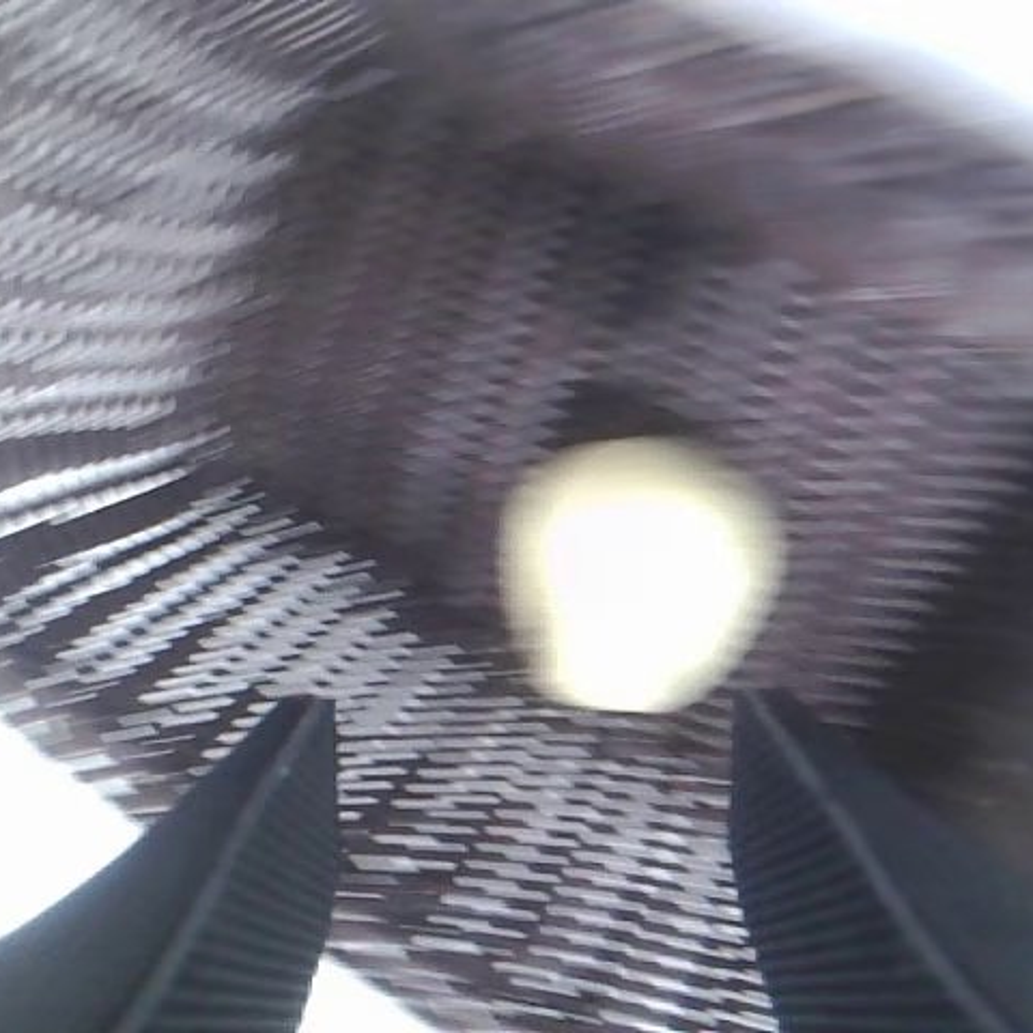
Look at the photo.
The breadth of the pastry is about 6.8 cm.
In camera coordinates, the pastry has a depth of 26.1 cm.
